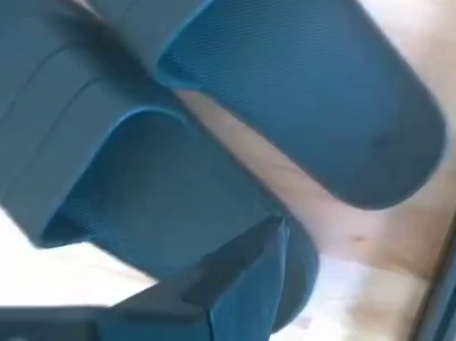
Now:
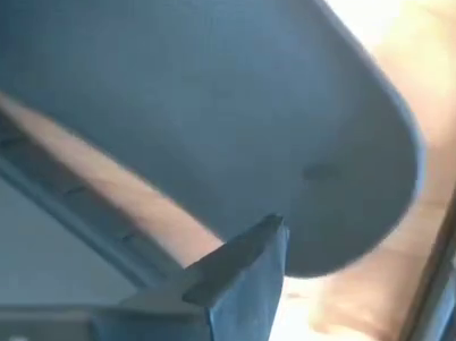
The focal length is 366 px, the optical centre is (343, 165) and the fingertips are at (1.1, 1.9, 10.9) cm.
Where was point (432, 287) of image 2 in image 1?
[454, 239]
